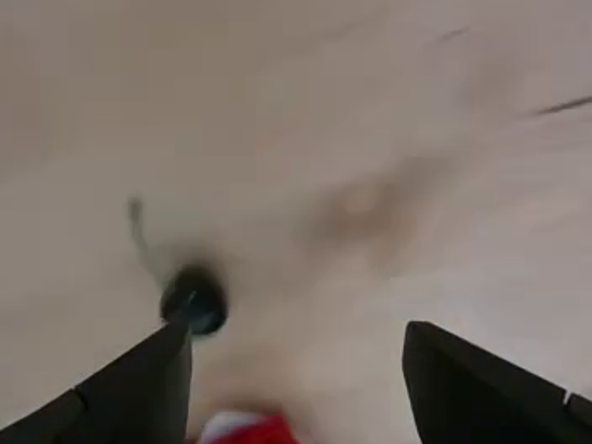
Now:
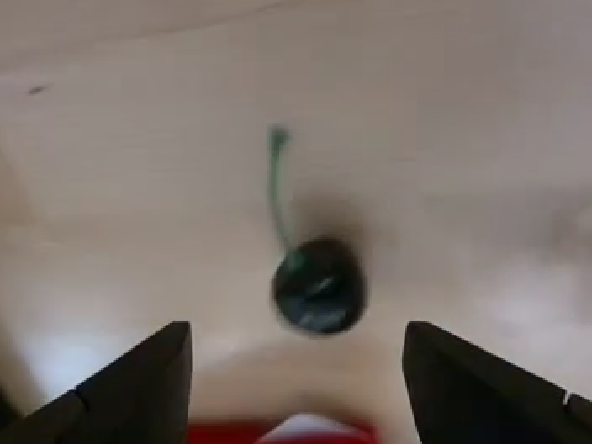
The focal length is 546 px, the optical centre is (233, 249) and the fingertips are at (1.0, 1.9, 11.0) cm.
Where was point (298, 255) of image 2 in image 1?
[172, 285]
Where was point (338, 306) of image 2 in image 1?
[206, 311]
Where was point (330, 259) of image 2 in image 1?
[194, 282]
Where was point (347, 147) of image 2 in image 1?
[181, 201]
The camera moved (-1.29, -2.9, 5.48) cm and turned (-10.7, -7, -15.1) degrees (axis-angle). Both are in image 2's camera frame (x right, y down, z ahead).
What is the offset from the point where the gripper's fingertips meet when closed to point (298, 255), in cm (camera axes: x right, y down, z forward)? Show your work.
Match in image 1: (172, 285)
Lens distortion: small
Without the rotation = (172, 285) rotated by (10.7, 7, 15.1) degrees = (244, 175)
Parallax in y = 175 - 255 = -80 px
Pixels from centre = 175 - 249 = -74 px
Depth = (focal length * move down - pixels from centre * move ahead) / parallax = (546 * (-2.9) - (-74) * 5.48) / (-80) = (-1583.4 - (-405.52)) / (-80) = -1177.88 / (-80) = 14.7 cm
Right of the camera = (x - centre x) * depth / focal length = (298 - 233) * 14.7 / 546 = 1.8 cm
Down from the camera = (y - centre y) * depth / focal length = (255 - 249) * 14.7 / 546 = 0.2 cm
Offset = (right, down, depth) - fingertips = (1.8, 0.2, 14.7) - (1.0, 1.9, 11.0) = (0.8, -1.7, 3.7) cm
If I closed now, would that point be between the fingertips? no
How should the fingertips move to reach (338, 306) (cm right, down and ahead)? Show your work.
Match in image 1: (206, 311)
Lens distortion: small
Without the rotation = (206, 311) rotated by (10.7, 7, 15.1) degrees = (270, 209)
Parallax in y = 209 - 306 = -97 px
Pixels from centre = 209 - 249 = -40 px
Depth = (focal length * move down - pixels from centre * move ahead) / parallax = (546 * (-2.9) - (-40) * 5.48) / (-97) = (-1583.4 - (-219.2)) / (-97) = -1364.2 / (-97) = 14.1 cm
Right of the camera = (x - centre x) * depth / focal length = (338 - 233) * 14.1 / 546 = 2.7 cm
Down from the camera = (y - centre y) * depth / focal length = (306 - 249) * 14.1 / 546 = 1.5 cm
Offset = (right, down, depth) - fingertips = (2.7, 1.5, 14.1) - (1.0, 1.9, 11.0) = (1.7, -0.4, 3.1) cm
If I closed now, would that point be between the fingertips? no
